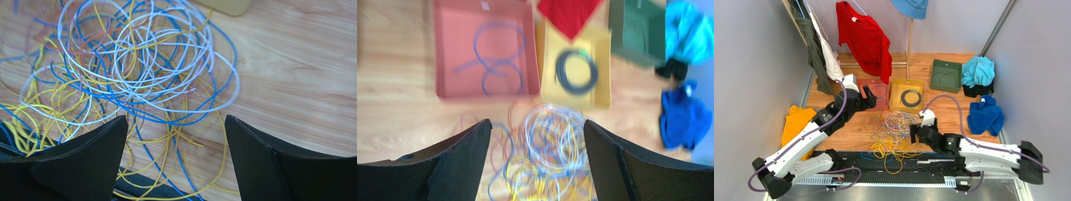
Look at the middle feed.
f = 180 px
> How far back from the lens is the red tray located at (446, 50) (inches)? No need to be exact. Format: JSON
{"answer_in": 14}
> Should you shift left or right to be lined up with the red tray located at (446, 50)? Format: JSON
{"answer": "left"}
